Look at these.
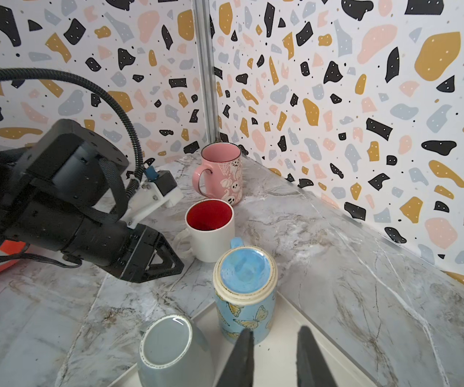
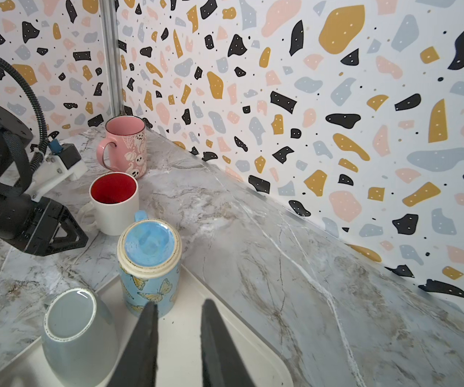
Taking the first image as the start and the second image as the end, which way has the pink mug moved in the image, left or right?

left

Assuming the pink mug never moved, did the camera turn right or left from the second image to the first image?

left

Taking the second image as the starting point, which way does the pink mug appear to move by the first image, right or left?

right

